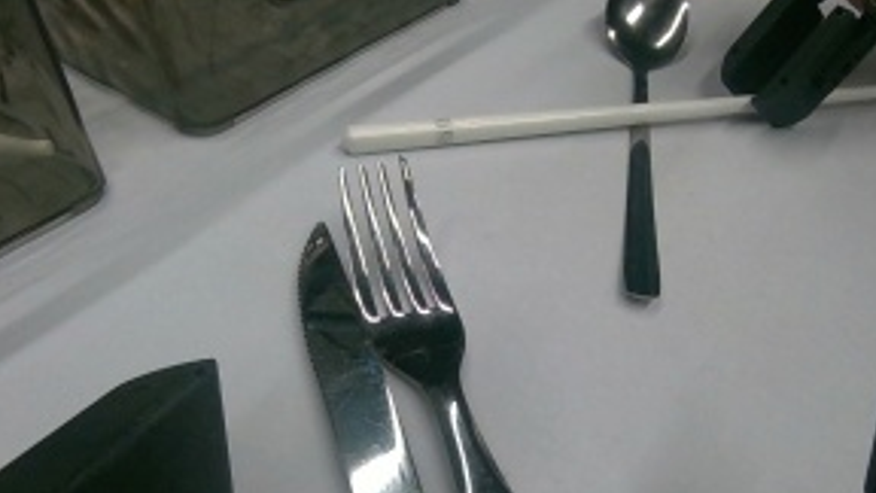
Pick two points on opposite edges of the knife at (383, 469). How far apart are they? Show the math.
True size ≈ 1.3 cm
Edge pixels: (350, 481), (410, 460)
Apparent size = √((410 - 350)² + (481 - 460)²) = 64 px
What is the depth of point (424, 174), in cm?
21.2
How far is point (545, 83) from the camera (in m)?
0.255
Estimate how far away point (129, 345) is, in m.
0.159
